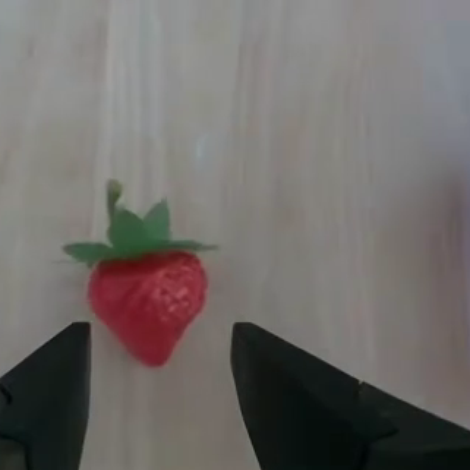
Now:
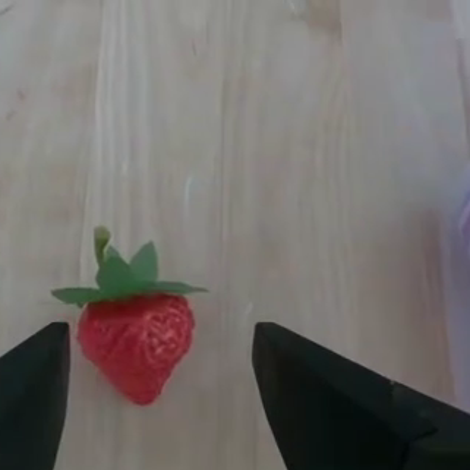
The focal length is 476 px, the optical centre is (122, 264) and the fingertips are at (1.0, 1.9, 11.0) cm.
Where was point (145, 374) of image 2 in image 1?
[157, 333]
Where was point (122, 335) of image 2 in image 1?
[134, 293]
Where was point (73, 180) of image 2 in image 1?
[85, 138]
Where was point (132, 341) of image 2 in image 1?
[144, 300]
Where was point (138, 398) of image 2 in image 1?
[149, 360]
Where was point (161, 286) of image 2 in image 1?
[174, 244]
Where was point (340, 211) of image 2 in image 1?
[358, 170]
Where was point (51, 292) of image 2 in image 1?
[62, 248]
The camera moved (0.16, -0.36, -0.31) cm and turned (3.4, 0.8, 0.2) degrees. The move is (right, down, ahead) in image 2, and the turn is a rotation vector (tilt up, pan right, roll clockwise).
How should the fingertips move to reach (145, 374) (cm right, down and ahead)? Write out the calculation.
Same point in image 1: (157, 333)
Lens distortion: small
With the camera's turn undone = (157, 333) rotated by (-3.4, -0.8, -0.2) degrees = (151, 362)
Parallax in y = 362 - 374 = -12 px
Pixels from centre = 362 - 264 = 98 px
Depth = (focal length × move down - pixels from centre × move ahead) / parallax = (476 × (-0.36) - 98 × (-0.31)) / (-12) = (-171.36 - (-30.38)) / (-12) = -140.98 / (-12) = 11.7 cm
Right of the camera = (x - centre x) × depth / focal length = (145 - 122) × 11.7 / 476 = 0.6 cm
Down from the camera = (y - centre y) × depth / focal length = (374 - 264) × 11.7 / 476 = 2.7 cm
From the fingertips = (right, down, depth) - fingertips = (0.6, 2.7, 11.7) - (1.0, 1.9, 11.0) = (-0.4, 0.8, 0.7) cm
Between the fingers? maybe
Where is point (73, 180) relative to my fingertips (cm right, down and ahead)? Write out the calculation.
Same point in image 1: (85, 138)
Lens distortion: small
With the camera's turn undone = (85, 138) rotated by (-3.4, -0.8, -0.2) degrees = (78, 168)
Parallax in y = 168 - 180 = -12 px
Pixels from centre = 168 - 264 = -96 px
Depth = (focal length × move down - pixels from centre × move ahead) / parallax = (476 × (-0.36) - (-96) × (-0.31)) / (-12) = (-171.36 - 29.76) / (-12) = -201.12 / (-12) = 16.8 cm
Right of the camera = (x - centre x) × depth / focal length = (73 - 122) × 16.8 / 476 = -1.7 cm
Down from the camera = (y - centre y) × depth / focal length = (180 - 264) × 16.8 / 476 = -3.0 cm
From the fingertips = (right, down, depth) - fingertips = (-1.7, -3.0, 16.8) - (1.0, 1.9, 11.0) = (-2.7, -4.9, 5.8) cm
Between the fingers? no
